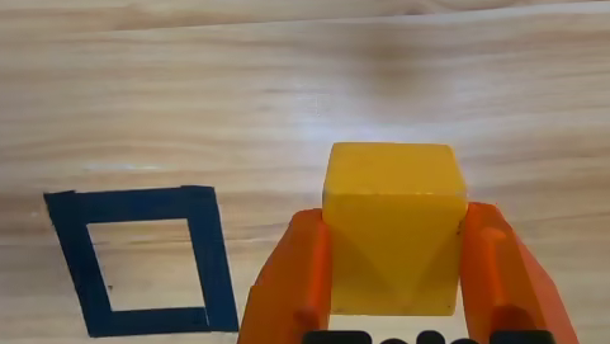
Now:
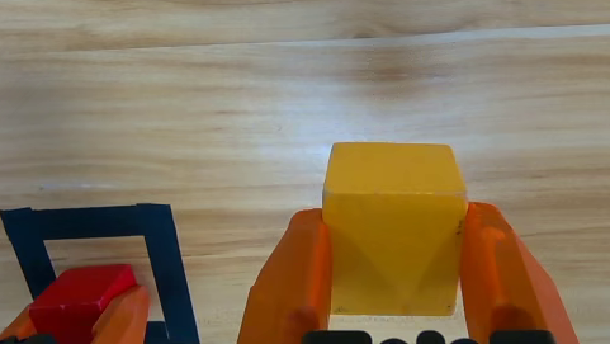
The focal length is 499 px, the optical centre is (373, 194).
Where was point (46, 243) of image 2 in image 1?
[89, 226]
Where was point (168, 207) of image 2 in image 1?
[212, 189]
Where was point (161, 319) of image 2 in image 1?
[201, 304]
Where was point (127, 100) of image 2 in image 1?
[175, 80]
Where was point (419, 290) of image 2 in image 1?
moved
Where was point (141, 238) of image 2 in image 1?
[184, 221]
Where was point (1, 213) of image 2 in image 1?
[46, 197]
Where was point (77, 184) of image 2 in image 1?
[122, 166]
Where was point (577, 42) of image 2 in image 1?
out of view
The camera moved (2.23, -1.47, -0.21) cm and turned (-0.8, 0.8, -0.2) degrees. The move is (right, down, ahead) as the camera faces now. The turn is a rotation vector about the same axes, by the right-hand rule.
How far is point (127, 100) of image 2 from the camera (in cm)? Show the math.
Same point in image 1: (175, 80)
Lens distortion: small
Corrected for the turn = (175, 80) rotated by (0.8, -0.8, 0.2) degrees = (167, 71)
Disparity in x = 167 - 127 = 40 px
Pixels from centre = 167 - 373 = -206 px
Depth = (focal length · move right - pixels from centre · move ahead) / disparity = (499 · 2.23 - (-206) · (-0.21)) / 40 = (1112.77 - 43.26) / 40 = 1069.51 / 40 = 26.7 cm
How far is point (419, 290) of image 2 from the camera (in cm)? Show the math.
Same point in image 1: it moved, so can't triangulate
Estimated depth ≈ 14.5 cm
